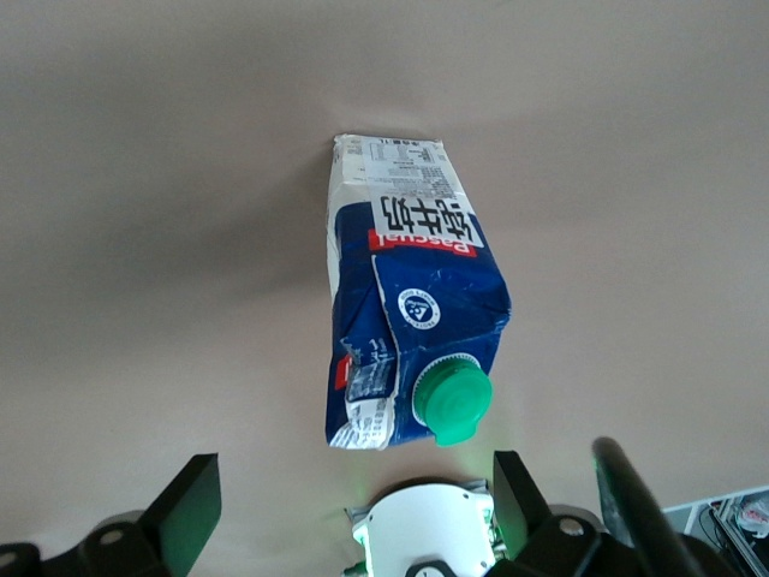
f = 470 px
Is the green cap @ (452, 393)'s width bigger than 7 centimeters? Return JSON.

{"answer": false}

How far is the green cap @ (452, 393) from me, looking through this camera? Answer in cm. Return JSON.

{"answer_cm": 17.8}

